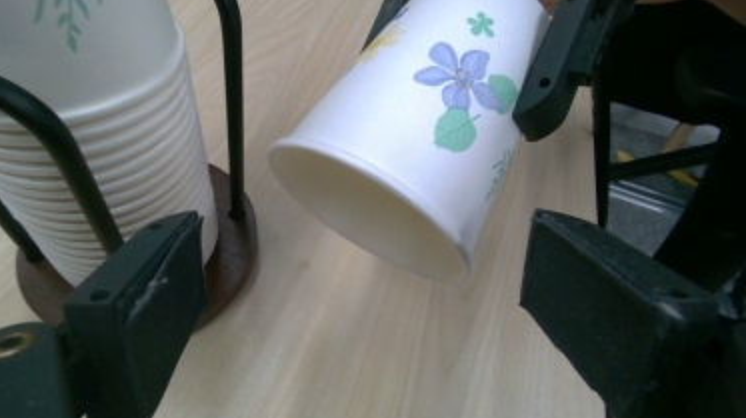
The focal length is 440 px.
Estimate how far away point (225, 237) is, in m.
0.21
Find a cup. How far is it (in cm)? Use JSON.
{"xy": [419, 117], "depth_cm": 10.8}
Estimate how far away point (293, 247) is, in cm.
22.6
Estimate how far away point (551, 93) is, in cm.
12.1
